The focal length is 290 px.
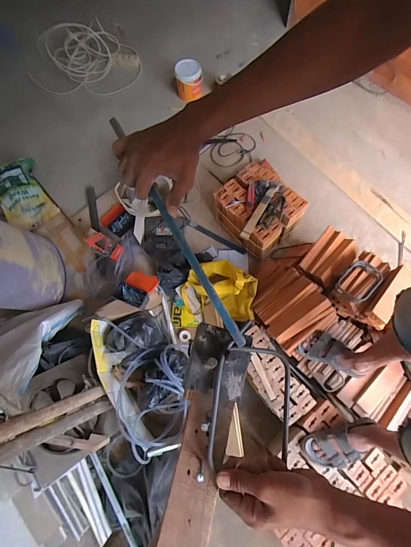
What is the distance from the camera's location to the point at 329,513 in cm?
29.1

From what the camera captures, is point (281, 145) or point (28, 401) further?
point (281, 145)

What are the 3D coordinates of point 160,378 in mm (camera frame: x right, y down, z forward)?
(-164, 386, 1073)

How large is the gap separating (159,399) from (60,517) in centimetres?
54.3

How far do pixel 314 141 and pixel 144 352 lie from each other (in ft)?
4.992

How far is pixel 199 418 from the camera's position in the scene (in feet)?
1.278

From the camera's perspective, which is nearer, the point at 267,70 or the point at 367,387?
the point at 267,70

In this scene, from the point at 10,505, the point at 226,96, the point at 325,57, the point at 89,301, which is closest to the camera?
the point at 325,57

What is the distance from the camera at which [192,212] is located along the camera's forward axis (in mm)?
1683

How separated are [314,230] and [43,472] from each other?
59.91 inches

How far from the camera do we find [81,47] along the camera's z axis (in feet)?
6.041

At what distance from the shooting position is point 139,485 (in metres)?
1.057

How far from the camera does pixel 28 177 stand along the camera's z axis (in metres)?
1.565

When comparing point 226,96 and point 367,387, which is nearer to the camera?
point 226,96

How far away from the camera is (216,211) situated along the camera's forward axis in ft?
4.766

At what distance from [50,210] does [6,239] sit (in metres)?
0.485

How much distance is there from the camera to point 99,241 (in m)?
1.365

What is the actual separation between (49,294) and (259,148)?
1.311 metres

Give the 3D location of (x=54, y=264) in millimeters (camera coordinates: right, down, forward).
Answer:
(-693, -41, 1345)

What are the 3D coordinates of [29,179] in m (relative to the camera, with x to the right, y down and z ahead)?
(-0.941, -0.507, 1.567)

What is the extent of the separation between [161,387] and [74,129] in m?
1.379

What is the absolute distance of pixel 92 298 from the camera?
4.701 feet

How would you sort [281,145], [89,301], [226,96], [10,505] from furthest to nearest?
[281,145]
[89,301]
[10,505]
[226,96]
